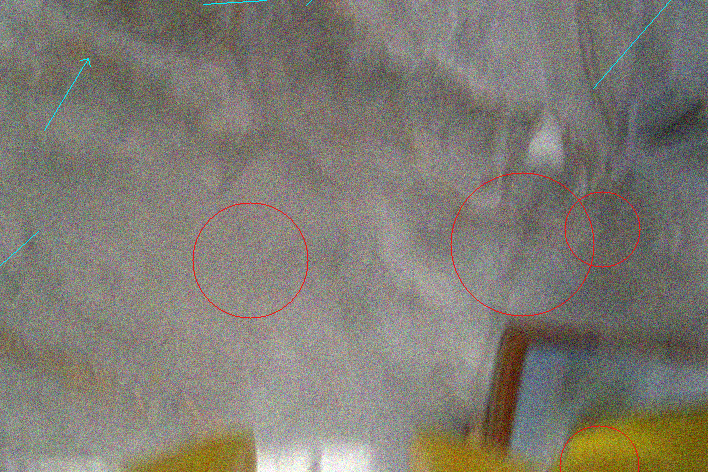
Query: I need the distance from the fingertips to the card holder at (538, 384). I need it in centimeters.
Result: approx. 15.2cm
